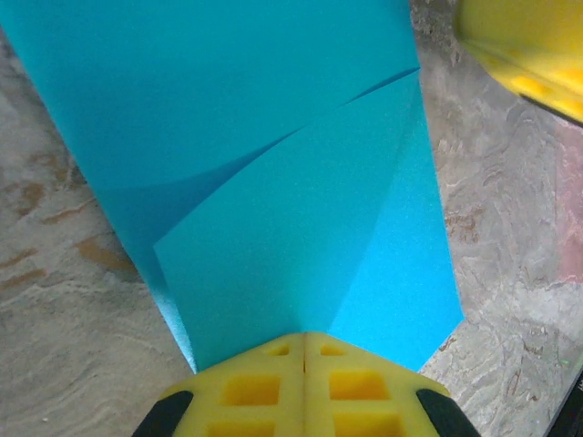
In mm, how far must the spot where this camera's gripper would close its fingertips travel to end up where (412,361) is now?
55

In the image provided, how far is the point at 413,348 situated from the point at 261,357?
72mm

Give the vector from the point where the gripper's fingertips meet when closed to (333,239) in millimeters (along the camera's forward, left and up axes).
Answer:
(1, -9, 30)

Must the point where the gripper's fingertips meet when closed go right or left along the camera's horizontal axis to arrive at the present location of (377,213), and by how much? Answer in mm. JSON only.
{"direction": "right", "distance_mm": 22}

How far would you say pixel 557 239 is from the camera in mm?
210

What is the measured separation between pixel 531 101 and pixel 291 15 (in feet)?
0.26

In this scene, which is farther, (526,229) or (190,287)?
(526,229)

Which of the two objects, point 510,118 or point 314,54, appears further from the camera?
point 510,118

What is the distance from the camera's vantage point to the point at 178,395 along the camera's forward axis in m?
0.06

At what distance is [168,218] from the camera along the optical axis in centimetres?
6.7

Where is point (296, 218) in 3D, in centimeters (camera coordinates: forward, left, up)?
(8.5, 0.0, 0.0)

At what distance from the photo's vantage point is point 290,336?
0.283ft

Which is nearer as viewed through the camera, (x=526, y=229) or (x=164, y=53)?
(x=164, y=53)

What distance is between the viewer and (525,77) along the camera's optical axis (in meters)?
0.09

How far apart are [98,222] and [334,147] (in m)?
0.06

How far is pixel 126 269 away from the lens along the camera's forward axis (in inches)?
2.61

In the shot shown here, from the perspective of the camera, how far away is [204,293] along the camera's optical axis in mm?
73

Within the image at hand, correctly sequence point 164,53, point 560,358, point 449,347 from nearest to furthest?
point 164,53
point 449,347
point 560,358

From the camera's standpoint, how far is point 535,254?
0.628 feet

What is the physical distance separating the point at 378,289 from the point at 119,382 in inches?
2.82

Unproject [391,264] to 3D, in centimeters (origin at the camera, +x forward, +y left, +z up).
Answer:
(11.0, -2.9, -1.4)

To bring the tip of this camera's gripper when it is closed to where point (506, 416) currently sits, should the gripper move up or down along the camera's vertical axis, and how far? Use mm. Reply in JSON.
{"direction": "down", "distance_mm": 74}

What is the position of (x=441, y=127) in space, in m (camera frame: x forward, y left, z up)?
(0.122, -0.050, 0.031)

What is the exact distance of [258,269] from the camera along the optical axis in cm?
8.0

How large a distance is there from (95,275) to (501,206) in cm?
16.0

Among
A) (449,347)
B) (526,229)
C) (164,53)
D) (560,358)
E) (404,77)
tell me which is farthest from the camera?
(560,358)

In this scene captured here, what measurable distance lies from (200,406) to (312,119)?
0.06 metres
